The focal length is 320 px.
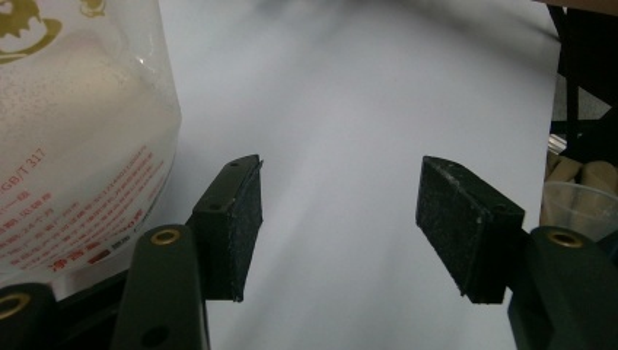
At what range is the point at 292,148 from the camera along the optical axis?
0.210 m

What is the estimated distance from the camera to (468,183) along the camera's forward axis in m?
0.083

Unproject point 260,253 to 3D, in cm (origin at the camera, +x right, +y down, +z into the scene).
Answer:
(-2.7, 4.4, 17.7)

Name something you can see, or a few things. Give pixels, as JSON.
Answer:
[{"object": "clear plastic cup", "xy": [579, 209]}]

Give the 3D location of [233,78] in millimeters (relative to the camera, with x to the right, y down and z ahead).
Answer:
(-53, -69, 224)

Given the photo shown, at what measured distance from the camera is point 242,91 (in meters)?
0.220

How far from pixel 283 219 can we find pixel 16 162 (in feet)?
0.427

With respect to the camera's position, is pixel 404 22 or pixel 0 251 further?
pixel 404 22

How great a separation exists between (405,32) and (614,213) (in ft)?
0.792

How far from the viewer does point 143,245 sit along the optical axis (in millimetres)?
65

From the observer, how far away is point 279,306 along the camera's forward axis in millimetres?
167

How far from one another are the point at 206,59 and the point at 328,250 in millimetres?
158

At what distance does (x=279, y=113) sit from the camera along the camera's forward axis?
22.0cm

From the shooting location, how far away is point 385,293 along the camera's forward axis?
184 millimetres

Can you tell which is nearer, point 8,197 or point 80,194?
point 8,197

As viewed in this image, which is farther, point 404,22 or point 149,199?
point 404,22

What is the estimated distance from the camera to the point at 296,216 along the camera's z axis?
19.1cm

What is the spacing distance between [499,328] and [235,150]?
197mm
